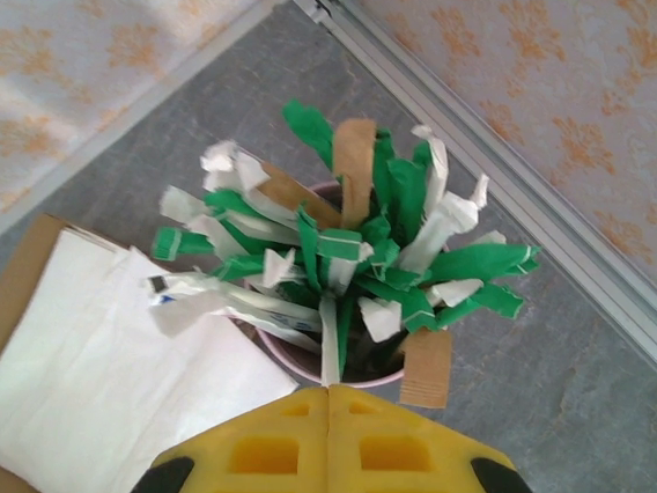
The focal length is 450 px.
How far from point (383,21) is point (274,107)? Give it in millimeters. No need to be exact. Don't use digits.
one hundred fifty-five millimetres

How far from point (415,205) is point (272,328)? Give it in millimeters. No need to be exact. Don't use digits.
eighty-seven millimetres

How far from point (395,397) is point (150,456)? Give it in millimeters. No need to be exact. Don't use digits.
one hundred eighty-four millimetres

point (395,397) or point (415,205) nearer to camera
point (415,205)

